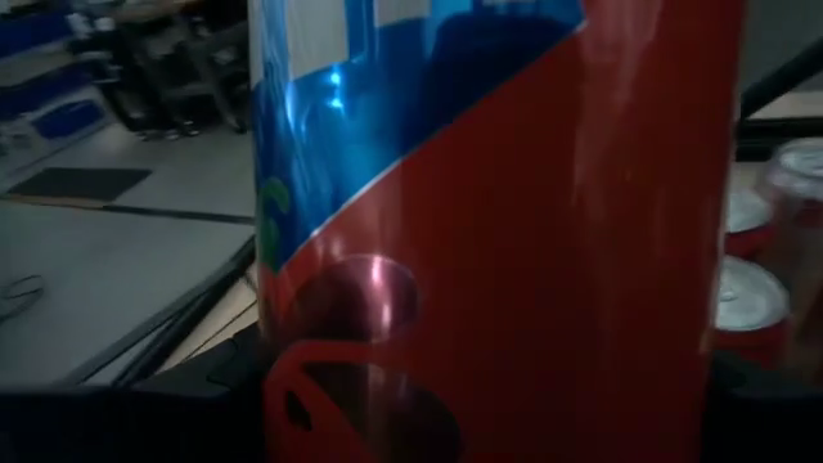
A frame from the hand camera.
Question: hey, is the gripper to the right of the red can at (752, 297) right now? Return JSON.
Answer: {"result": false}

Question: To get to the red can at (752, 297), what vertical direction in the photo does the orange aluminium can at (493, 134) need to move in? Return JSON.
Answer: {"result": "down"}

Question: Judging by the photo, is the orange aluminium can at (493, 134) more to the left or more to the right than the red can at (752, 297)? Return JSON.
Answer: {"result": "left"}

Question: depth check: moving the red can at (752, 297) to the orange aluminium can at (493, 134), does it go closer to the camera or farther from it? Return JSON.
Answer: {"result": "closer"}

